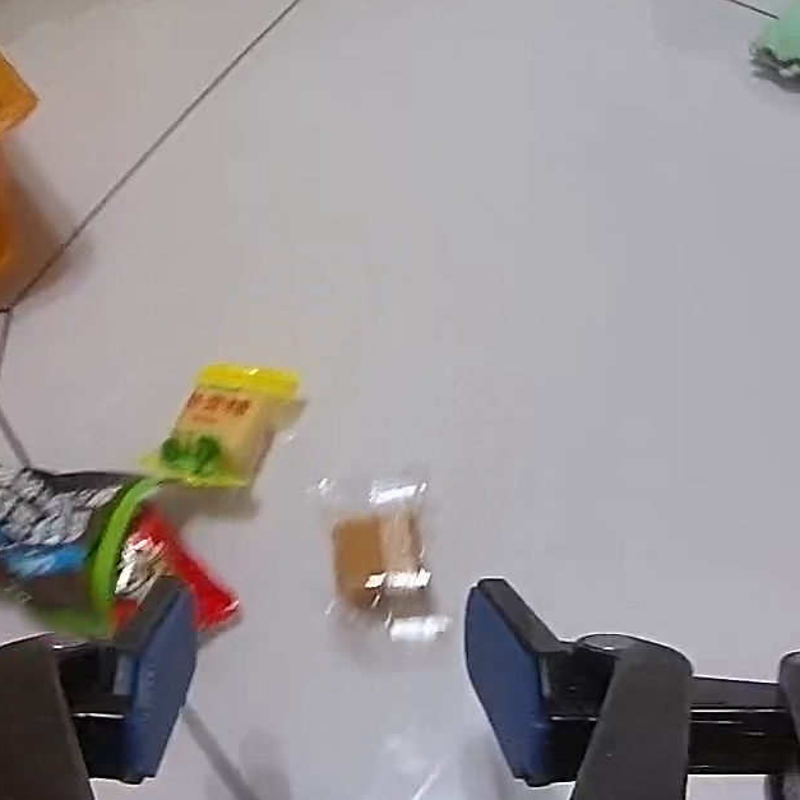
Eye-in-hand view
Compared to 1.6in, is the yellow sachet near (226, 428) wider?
no

